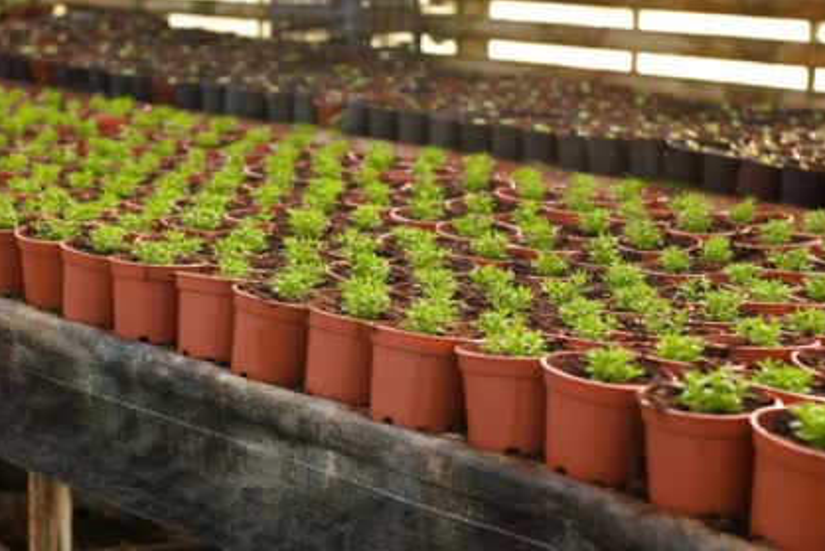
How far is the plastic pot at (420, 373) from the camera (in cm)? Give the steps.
Edge pixels: (414, 332), (414, 429)
True size ~ 20.9 cm
Size in the image = 429 - 332 = 97 px
Focal length ~ 1550 px
Distance = focal length * true size / size in the image = 1550 * 20.9 / 97 = 334.0 cm
